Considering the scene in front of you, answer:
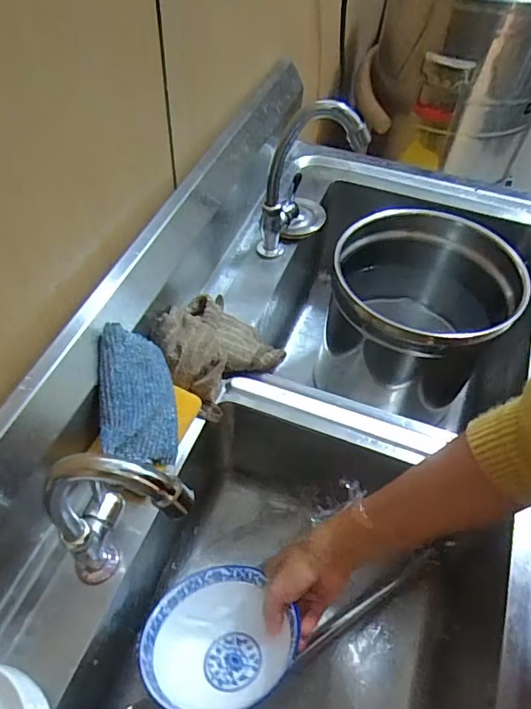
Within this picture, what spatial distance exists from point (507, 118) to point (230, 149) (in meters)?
0.771

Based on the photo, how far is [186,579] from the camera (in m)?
0.528

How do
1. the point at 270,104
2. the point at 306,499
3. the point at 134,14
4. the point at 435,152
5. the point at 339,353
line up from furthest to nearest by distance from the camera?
the point at 435,152
the point at 339,353
the point at 270,104
the point at 306,499
the point at 134,14

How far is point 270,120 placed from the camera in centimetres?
73.0

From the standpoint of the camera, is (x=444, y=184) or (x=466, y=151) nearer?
(x=444, y=184)

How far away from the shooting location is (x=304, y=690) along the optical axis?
51.2 cm

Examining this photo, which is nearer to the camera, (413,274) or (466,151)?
(413,274)

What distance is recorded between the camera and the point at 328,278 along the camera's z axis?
94.6 centimetres

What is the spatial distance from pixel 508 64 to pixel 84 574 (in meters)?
1.165

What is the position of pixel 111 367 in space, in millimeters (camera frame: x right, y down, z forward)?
(-136, 12, 431)

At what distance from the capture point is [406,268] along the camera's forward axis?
0.779m

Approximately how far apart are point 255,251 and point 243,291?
0.217 feet

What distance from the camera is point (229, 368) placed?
1.797ft

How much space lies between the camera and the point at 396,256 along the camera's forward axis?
76.4cm

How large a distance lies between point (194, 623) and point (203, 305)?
0.355 m

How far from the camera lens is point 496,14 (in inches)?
39.08

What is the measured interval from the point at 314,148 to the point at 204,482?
0.554 m

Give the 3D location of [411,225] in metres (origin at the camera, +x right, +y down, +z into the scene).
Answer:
(0.202, -0.177, 0.734)

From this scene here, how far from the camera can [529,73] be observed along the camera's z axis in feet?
3.466

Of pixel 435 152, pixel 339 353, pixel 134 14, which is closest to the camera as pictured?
pixel 134 14

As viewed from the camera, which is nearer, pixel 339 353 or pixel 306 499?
pixel 306 499

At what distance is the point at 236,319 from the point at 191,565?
0.959ft

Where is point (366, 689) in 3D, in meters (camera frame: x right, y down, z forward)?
(0.109, 0.363, 0.517)
